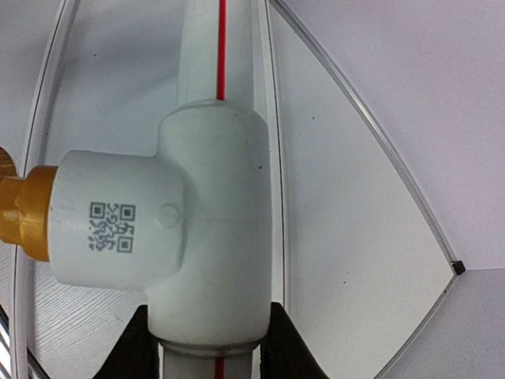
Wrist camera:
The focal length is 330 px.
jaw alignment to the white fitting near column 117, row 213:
2.3 centimeters to the left, then 4.5 centimeters up
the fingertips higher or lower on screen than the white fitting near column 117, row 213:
lower
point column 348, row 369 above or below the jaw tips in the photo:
below
